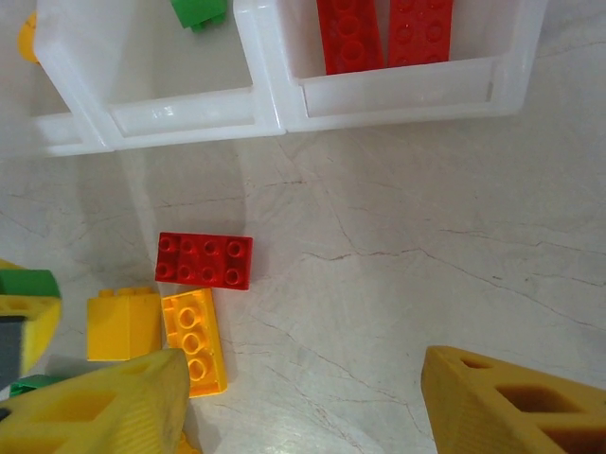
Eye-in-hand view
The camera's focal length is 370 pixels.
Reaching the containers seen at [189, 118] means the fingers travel 0.066 m to the left, 0.034 m up and 0.156 m forward.
